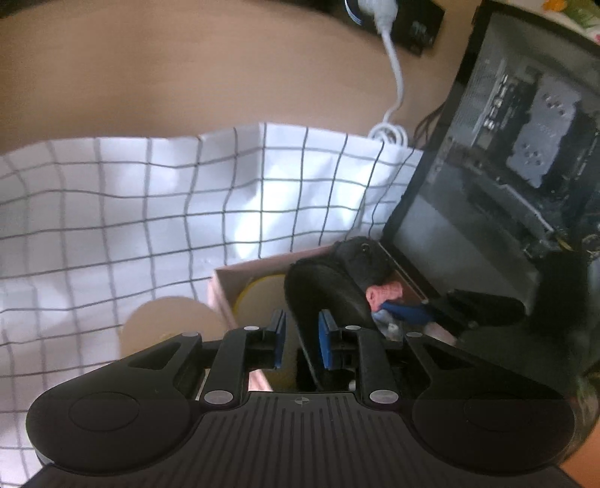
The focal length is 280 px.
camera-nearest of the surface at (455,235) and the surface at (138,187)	The surface at (138,187)
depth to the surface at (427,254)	35.1 centimeters
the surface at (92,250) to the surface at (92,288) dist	3.6 centimeters
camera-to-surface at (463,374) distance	6.3 centimeters
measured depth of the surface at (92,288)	21.1 centimeters
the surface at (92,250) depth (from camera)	21.6 centimeters
